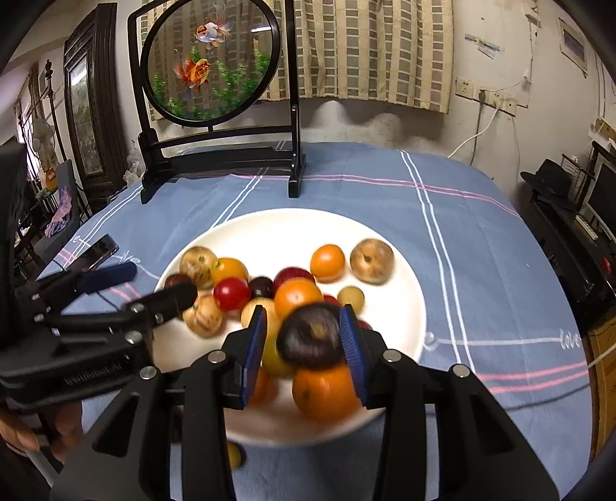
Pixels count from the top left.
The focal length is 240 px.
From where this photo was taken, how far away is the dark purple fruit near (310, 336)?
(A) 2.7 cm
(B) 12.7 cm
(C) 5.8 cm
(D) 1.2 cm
B
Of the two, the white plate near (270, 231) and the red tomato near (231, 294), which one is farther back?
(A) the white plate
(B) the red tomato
A
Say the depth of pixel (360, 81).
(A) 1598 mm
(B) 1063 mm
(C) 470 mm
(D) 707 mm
D
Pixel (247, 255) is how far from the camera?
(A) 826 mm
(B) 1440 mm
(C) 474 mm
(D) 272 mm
D
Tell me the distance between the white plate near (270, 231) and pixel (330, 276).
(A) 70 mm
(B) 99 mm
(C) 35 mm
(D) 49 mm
B
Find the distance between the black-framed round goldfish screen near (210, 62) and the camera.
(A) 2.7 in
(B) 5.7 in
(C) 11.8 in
C
